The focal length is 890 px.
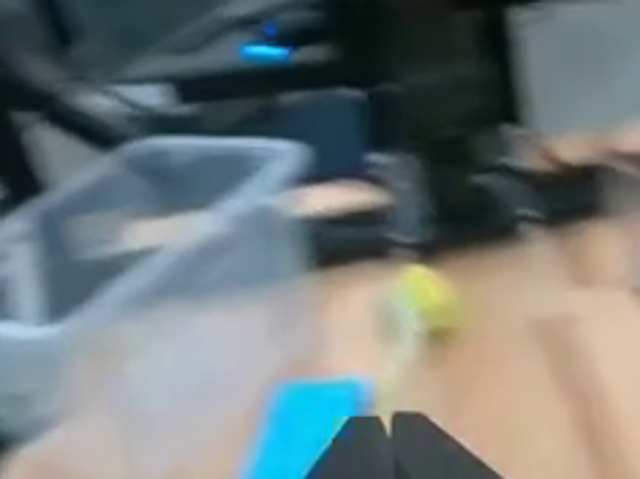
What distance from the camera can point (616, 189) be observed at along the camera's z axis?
76.4 centimetres

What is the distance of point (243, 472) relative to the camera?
0.545m

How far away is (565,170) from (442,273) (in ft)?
0.557

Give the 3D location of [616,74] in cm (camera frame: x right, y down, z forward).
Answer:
(109.5, -60.3, 332.9)

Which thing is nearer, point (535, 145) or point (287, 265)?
point (287, 265)

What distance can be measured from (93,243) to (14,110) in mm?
136

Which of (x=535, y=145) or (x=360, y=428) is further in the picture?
(x=535, y=145)

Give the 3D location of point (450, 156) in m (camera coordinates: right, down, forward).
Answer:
(0.109, -0.068, 0.745)

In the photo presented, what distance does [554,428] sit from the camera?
53.5cm

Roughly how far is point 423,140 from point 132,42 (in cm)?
112.7

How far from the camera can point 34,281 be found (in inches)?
25.50

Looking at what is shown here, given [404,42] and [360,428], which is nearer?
[360,428]

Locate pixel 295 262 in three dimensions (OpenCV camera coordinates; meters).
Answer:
(-0.018, 0.018, 0.651)

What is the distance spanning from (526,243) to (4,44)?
45.4 centimetres

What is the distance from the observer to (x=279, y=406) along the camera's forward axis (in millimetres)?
596

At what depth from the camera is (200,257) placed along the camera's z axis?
0.560 metres

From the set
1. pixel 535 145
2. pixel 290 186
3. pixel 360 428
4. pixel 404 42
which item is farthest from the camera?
pixel 535 145

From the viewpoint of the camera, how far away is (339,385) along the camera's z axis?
60.2 cm

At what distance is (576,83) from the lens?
335.5 cm

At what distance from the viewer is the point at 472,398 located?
0.580m

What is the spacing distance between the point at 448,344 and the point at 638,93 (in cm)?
273.7

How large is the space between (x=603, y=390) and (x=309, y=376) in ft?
0.681

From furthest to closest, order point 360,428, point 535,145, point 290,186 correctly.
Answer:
point 535,145 > point 290,186 > point 360,428
